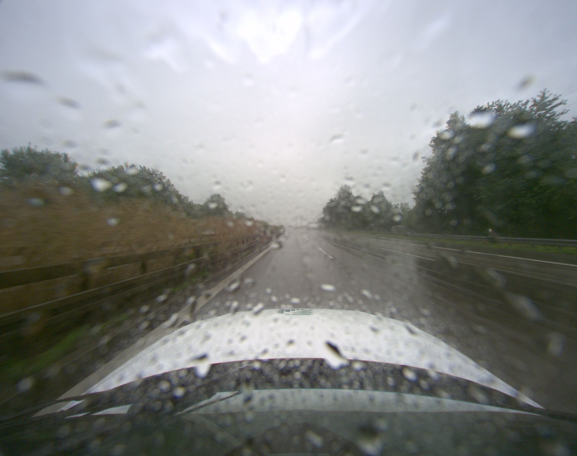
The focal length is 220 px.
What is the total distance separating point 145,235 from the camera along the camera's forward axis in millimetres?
4950

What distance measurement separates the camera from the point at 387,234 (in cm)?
3410

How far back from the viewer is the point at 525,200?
18532mm

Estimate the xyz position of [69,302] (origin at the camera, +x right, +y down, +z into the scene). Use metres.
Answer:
(-2.90, 0.97, 2.81)

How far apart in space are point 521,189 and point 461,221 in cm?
1513

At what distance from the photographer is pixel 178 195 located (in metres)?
70.6

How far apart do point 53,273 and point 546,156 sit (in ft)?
95.9

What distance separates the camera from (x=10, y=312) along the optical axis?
232 cm

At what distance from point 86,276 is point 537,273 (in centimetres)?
1139

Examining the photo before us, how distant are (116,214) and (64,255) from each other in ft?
3.26

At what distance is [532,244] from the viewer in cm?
1326

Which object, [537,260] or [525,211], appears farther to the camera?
[525,211]

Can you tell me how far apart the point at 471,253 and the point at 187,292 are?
14.0m

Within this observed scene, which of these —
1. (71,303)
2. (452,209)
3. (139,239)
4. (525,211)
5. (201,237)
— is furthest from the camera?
(452,209)

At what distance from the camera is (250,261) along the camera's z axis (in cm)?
987

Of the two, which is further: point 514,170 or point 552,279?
point 514,170

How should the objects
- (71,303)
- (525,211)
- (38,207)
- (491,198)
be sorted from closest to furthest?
(71,303) < (38,207) < (525,211) < (491,198)

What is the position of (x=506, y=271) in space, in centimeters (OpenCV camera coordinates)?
(708, 145, 713)

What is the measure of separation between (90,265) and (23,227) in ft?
2.89

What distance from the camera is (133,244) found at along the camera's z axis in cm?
471

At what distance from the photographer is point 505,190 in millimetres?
19724

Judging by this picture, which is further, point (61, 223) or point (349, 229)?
point (349, 229)

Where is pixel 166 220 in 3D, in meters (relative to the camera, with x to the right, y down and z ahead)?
(-3.25, -0.17, 5.59)
